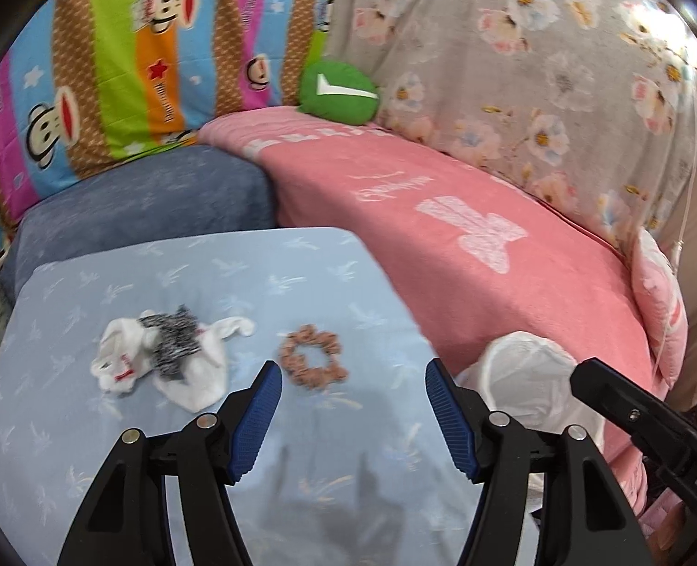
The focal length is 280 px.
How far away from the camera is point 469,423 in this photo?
0.245 ft

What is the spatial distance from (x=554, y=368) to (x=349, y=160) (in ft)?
2.165

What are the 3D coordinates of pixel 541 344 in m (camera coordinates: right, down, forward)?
(0.303, 0.095, 0.362)

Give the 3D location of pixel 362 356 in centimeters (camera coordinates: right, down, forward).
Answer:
(1.6, 8.4, 31.8)

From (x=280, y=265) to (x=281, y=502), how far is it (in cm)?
31.1

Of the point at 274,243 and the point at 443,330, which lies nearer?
the point at 274,243

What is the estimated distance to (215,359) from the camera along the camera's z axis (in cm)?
24.1

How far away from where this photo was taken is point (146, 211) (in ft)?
1.587

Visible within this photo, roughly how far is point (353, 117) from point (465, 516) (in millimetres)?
1272

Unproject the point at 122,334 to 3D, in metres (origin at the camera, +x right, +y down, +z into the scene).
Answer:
(-0.230, 0.050, 0.217)

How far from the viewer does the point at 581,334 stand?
362 mm

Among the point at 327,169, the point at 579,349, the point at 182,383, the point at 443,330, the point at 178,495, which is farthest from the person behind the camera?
the point at 327,169

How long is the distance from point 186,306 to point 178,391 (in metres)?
0.119

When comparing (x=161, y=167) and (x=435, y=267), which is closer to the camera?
(x=435, y=267)

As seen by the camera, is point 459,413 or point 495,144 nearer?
point 459,413

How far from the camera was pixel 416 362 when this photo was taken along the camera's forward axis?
32.4cm

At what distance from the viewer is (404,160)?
78.5 centimetres

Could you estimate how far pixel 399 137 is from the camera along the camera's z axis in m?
1.052

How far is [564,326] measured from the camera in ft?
1.199

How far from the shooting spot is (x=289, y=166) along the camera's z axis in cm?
62.9

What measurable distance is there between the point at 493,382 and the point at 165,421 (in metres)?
0.479

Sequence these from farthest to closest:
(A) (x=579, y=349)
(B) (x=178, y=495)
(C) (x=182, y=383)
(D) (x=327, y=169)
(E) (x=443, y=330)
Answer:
(D) (x=327, y=169), (E) (x=443, y=330), (A) (x=579, y=349), (C) (x=182, y=383), (B) (x=178, y=495)

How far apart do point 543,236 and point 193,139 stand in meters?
1.146
